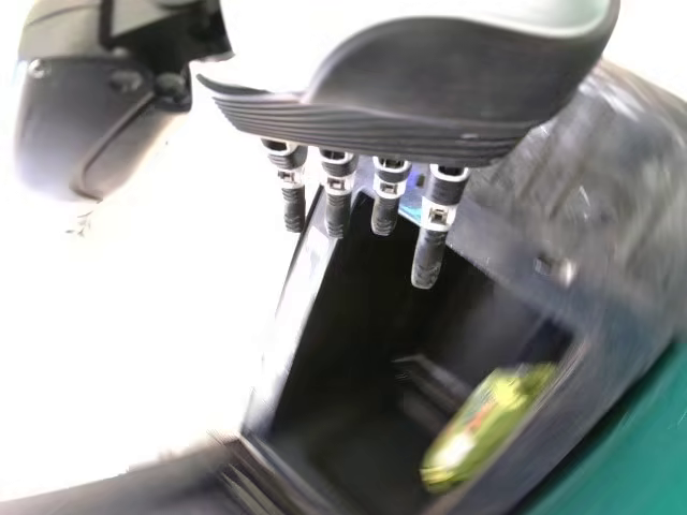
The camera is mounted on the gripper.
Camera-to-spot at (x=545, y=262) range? It's 7.9 in away.
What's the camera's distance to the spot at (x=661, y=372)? Roughly 7.6 in.
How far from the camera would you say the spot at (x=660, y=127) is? About 6.2 in from the camera.
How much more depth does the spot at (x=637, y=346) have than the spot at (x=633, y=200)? It's 1.2 in deeper.
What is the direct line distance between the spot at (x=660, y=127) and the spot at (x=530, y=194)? It's about 2.9 in.
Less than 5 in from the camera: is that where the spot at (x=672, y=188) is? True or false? false
